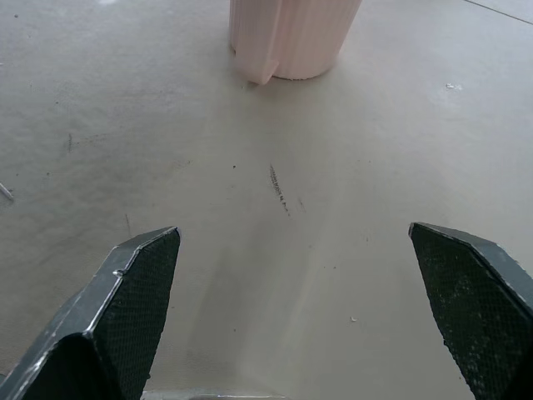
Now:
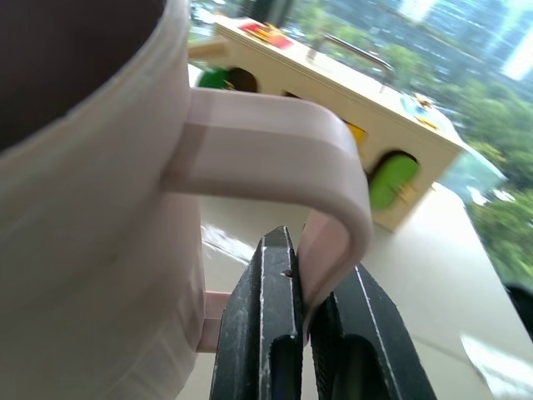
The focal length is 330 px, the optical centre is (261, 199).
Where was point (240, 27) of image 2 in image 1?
out of view
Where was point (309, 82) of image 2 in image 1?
out of view
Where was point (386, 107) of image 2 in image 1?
out of view
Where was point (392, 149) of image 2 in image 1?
out of view
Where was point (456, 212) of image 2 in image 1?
out of view
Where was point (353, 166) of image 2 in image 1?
out of view
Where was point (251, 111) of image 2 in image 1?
out of view
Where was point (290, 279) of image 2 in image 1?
on the gripper
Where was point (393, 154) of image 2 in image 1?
out of view
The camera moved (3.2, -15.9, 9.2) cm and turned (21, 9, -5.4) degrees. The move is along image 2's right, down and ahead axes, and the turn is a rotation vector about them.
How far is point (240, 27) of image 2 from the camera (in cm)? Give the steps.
Same point in image 1: out of view, so can't triangulate
Estimated depth ≈ 38.5 cm
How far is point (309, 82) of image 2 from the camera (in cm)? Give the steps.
Same point in image 1: out of view, so can't triangulate
Estimated depth ≈ 37.8 cm
